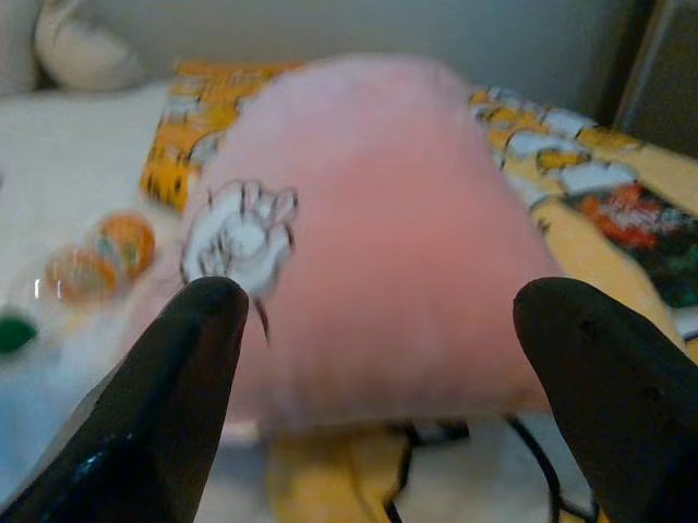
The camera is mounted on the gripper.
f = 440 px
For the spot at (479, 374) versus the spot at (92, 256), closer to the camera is the spot at (479, 374).
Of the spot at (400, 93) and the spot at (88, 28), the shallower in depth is the spot at (400, 93).
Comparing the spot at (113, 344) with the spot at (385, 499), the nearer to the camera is the spot at (385, 499).
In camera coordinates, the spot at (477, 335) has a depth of 7.4 inches.
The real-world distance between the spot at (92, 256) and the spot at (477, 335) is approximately 13.2 inches.
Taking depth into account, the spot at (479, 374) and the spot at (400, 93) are 8.0 inches apart.
